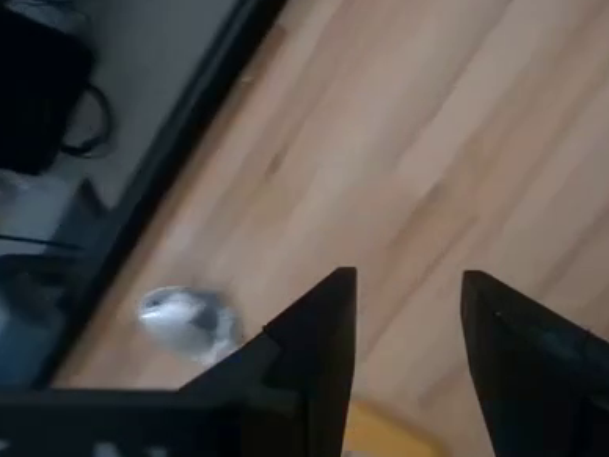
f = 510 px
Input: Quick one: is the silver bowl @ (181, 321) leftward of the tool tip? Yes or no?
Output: Yes.
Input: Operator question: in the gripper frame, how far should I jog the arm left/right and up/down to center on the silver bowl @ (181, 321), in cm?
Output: Left 11.9 cm and down 10.3 cm.
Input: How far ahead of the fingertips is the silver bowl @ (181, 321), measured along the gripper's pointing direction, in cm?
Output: 15.4 cm.
